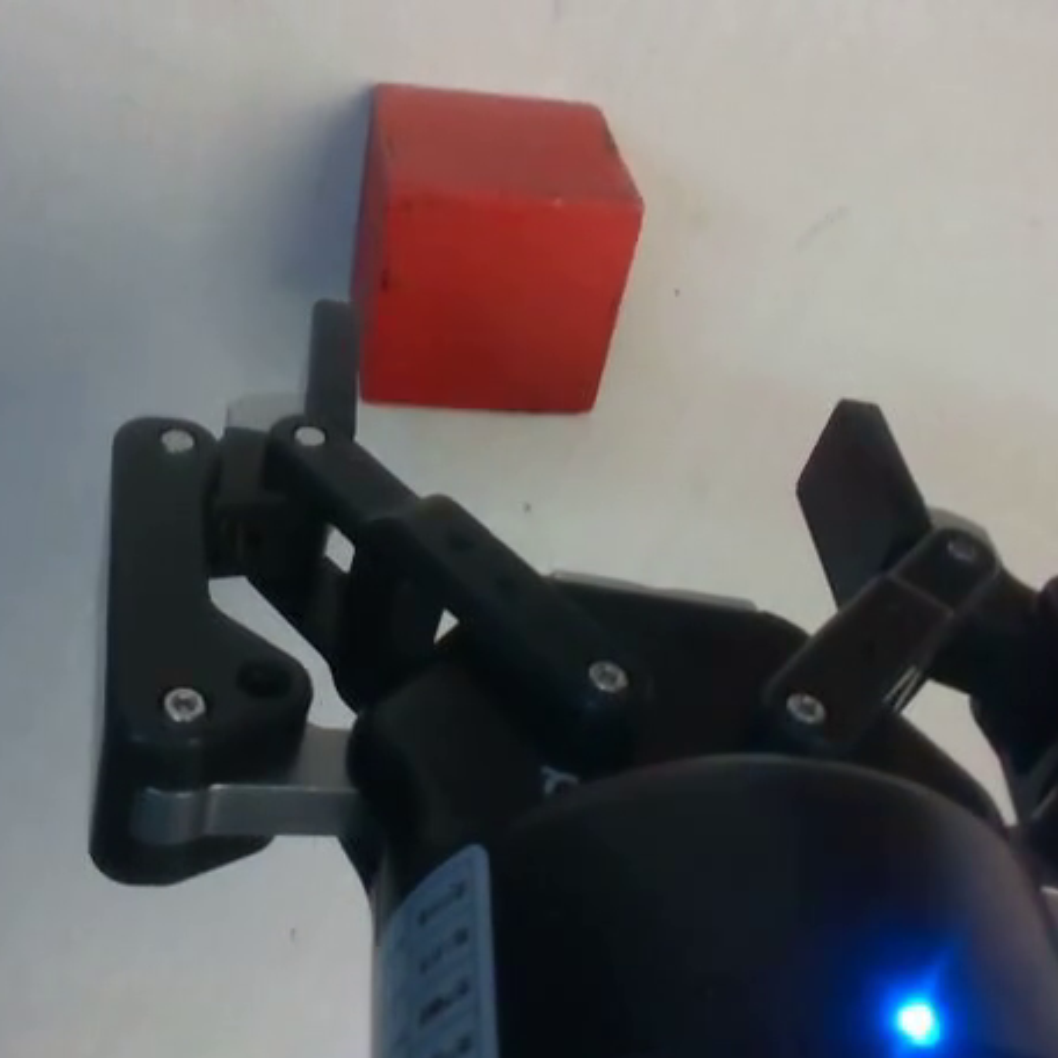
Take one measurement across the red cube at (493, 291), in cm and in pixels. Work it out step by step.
Actual size ≈ 6.8 cm
Edge pixels: (483, 410), (511, 96)
Size in the image = √((511 − 483)² + (410 − 96)²) = 315 px
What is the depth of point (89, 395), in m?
0.343
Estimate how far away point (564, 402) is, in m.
0.296
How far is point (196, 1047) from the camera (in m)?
0.523
